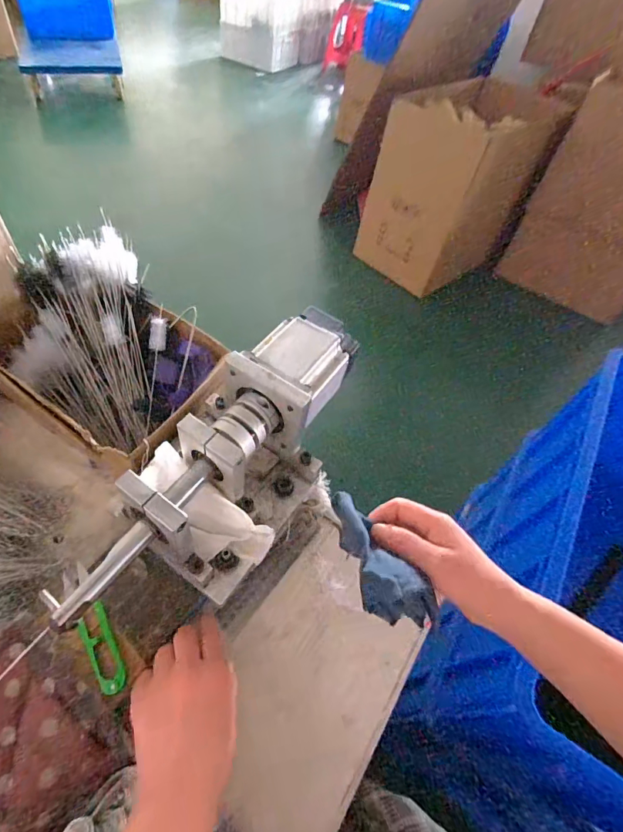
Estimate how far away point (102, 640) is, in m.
0.356
